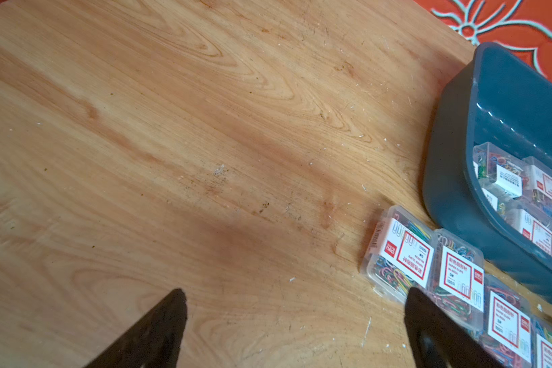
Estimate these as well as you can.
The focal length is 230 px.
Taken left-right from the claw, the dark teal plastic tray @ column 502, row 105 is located 0.300 metres to the right.
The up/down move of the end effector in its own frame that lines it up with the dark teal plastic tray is 0.019 metres up.
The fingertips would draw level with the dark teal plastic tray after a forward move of 0.271 metres.
